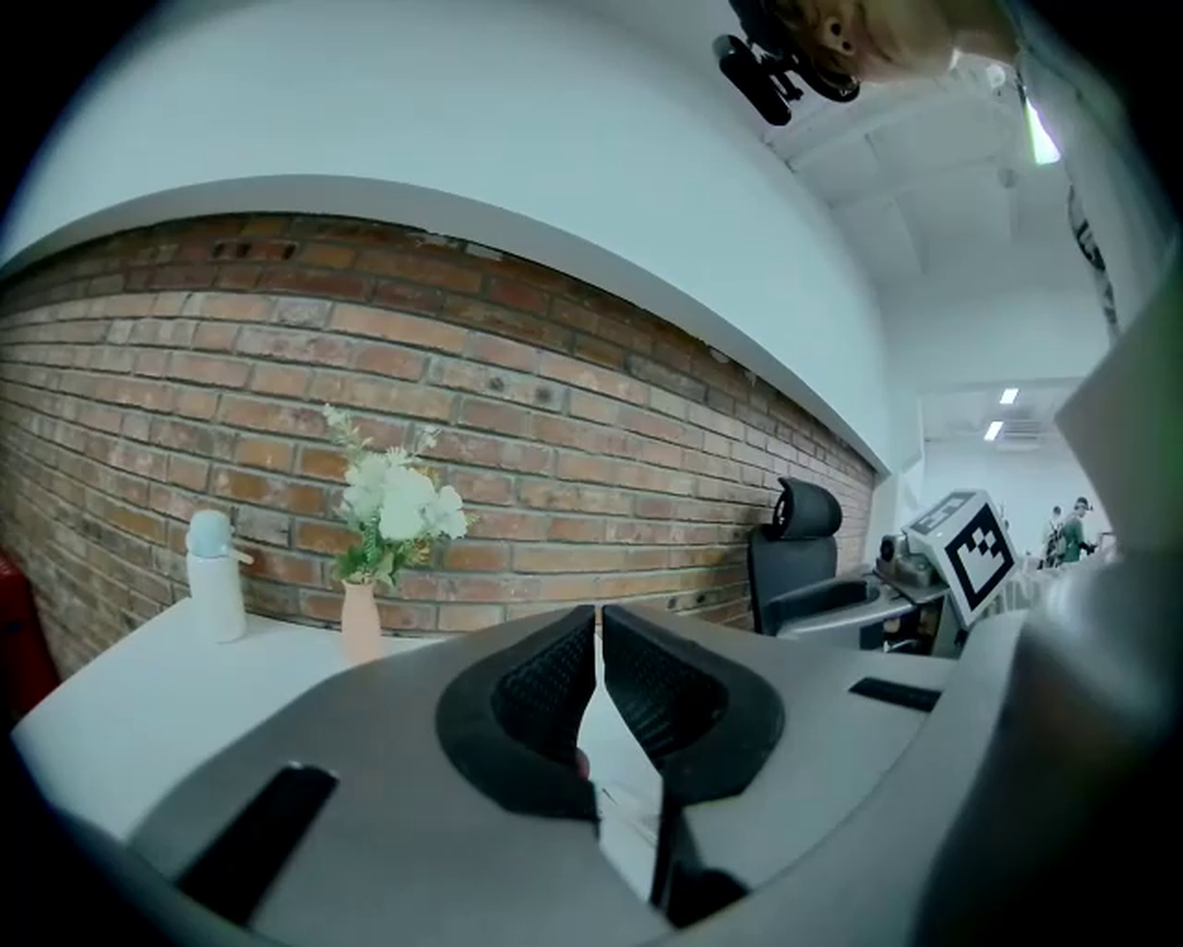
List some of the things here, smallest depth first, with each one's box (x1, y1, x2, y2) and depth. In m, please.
- white flower bouquet: [323, 405, 470, 586]; 0.221 m
- pink vase: [340, 583, 383, 664]; 0.289 m
- black office chair: [747, 477, 843, 636]; 0.667 m

